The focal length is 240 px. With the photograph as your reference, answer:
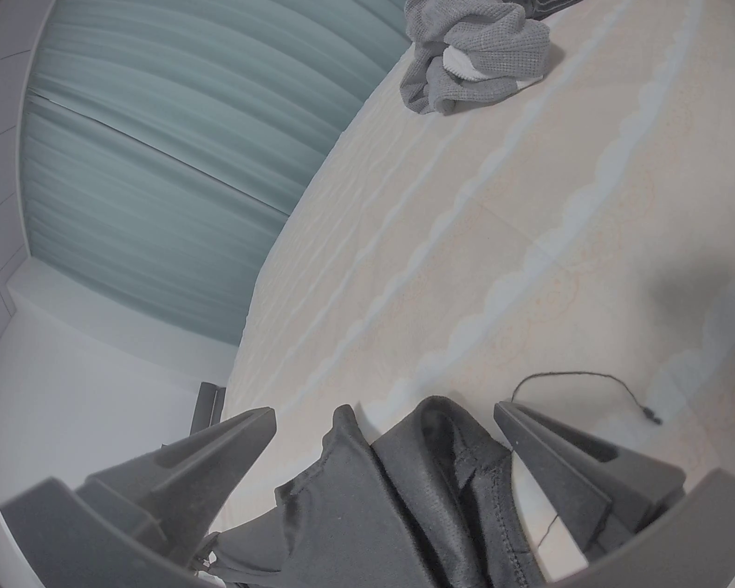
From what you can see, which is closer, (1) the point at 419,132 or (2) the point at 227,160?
(1) the point at 419,132

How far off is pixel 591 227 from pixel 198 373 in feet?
8.691

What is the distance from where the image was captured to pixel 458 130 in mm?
185

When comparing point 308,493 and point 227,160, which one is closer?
point 308,493

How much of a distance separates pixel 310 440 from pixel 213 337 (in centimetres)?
266.3

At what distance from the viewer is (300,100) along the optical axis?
101.1cm

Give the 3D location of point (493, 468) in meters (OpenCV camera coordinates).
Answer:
(0.049, 0.069, 0.075)

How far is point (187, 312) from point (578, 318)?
267.6 centimetres

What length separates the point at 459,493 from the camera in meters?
0.079

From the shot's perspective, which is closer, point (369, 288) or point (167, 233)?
point (369, 288)

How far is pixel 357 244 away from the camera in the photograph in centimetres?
27.3

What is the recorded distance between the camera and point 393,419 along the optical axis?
0.135 metres

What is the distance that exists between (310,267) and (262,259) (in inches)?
57.99

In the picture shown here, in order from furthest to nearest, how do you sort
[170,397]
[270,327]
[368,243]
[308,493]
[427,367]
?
1. [170,397]
2. [270,327]
3. [368,243]
4. [308,493]
5. [427,367]

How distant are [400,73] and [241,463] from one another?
83.2cm

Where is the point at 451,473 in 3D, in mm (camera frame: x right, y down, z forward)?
(35, 78, 85)

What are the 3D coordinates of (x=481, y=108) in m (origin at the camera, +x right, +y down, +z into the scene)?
(0.099, -0.164, 0.165)

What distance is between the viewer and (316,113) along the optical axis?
1064 millimetres

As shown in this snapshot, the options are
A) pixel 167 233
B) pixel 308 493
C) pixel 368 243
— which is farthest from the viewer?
pixel 167 233

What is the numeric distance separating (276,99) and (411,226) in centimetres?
133.9

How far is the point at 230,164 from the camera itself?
46.86 inches

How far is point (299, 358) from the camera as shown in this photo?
11.65 inches

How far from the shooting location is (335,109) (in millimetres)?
1060
